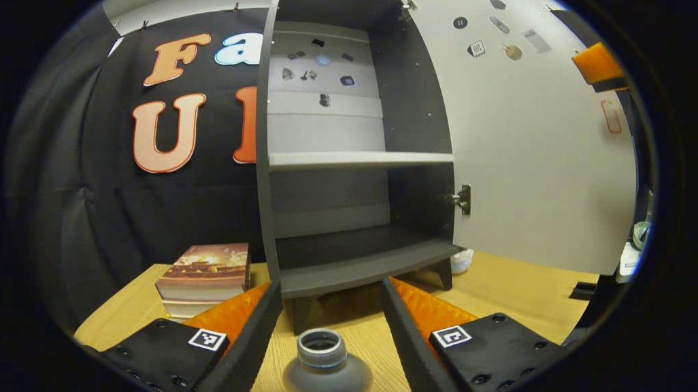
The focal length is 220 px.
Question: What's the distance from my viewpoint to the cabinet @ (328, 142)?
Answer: Roughly 22.7 in.

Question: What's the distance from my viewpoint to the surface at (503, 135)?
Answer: Roughly 11.0 in.

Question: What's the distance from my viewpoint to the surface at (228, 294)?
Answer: Roughly 11.8 in.

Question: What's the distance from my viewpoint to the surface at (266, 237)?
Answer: Roughly 10.1 in.

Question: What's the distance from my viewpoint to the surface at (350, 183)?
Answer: Roughly 23.3 in.

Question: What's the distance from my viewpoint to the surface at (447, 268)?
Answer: Roughly 16.3 in.

